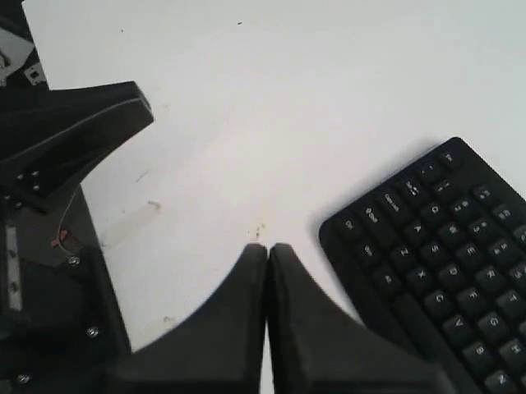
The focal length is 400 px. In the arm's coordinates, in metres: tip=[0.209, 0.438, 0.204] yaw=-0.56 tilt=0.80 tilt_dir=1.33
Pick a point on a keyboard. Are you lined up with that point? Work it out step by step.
Keyboard: pixel (426, 252)
Going straight down, the gripper lands at: (343, 328)
Offset right in the picture ≈ 0.064 m
Offset up in the picture ≈ 0.052 m
Picture right, in the arm's axes = (cos(yaw), sin(yaw)) = (cos(-0.56), sin(-0.56)) = (0.847, -0.531)
Picture up, in the arm's axes = (-sin(yaw), cos(yaw)) = (0.531, 0.847)
Move = offset right × picture right + offset up × picture up = 0.064 × (0.847, -0.531) + 0.052 × (0.531, 0.847) = (0.082, 0.010) m
Target = tip + move = (0.209, 0.438) + (0.082, 0.010) = (0.291, 0.448) m
Distance to move = √(0.082² + 0.010²) = 0.083 m
Lined up (within 0.02 m)? 0.083 ≥ 0.02, so no
